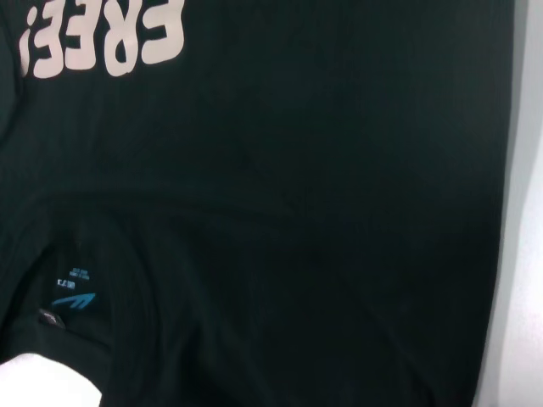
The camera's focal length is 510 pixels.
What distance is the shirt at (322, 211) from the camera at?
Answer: 9 inches
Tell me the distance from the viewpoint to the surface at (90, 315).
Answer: 12 inches
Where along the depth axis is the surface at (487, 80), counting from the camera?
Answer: 7 inches
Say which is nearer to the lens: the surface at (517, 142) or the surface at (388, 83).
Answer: the surface at (517, 142)
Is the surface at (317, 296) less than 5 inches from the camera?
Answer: no
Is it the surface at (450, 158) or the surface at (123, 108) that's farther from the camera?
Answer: the surface at (123, 108)
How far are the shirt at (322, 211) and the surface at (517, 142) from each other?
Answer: 3 inches
